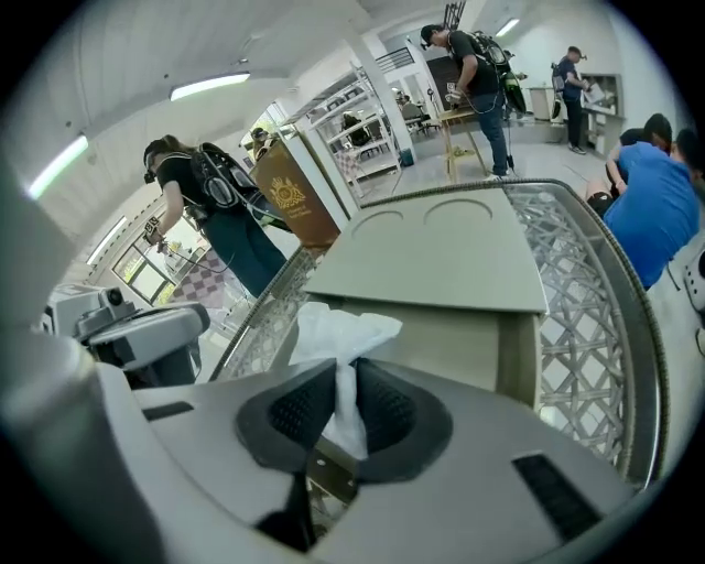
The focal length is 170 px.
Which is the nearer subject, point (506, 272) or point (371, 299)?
point (506, 272)

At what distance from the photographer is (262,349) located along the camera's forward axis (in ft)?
0.871

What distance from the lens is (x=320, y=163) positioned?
256mm

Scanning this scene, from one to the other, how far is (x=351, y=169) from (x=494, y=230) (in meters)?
2.424

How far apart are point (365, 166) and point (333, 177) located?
3.219 metres

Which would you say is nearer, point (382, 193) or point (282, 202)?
point (282, 202)

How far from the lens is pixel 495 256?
0.111 meters

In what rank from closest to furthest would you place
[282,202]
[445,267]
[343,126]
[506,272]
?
[506,272] → [445,267] → [282,202] → [343,126]

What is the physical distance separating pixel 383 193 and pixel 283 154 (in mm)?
2213

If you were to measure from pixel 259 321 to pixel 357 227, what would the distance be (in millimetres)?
272

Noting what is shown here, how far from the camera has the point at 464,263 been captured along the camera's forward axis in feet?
0.402

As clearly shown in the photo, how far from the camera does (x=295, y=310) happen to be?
0.967 feet

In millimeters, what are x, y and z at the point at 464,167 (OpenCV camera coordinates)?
(1423, -1408, 1653)

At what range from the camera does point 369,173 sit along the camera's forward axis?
2.695 m

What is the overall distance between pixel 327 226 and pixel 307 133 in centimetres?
17.2

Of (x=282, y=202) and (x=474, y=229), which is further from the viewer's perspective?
(x=282, y=202)

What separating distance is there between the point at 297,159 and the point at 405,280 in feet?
0.793

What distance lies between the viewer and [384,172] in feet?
8.977

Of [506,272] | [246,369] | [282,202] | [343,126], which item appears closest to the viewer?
[506,272]

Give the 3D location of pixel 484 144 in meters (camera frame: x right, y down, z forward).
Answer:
(2.165, -2.200, 1.853)

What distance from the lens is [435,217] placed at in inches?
7.00

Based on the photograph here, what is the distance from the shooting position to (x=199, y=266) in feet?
3.458

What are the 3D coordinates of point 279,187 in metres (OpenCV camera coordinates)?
(-0.142, -0.175, 0.284)
